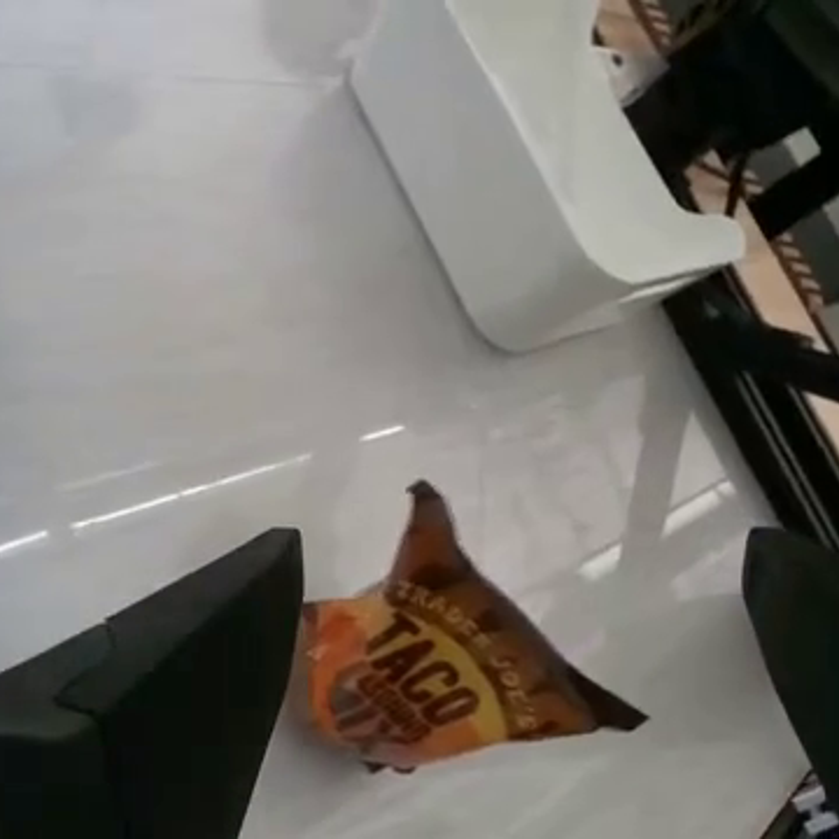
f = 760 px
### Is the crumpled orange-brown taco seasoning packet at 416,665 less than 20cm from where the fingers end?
Yes.

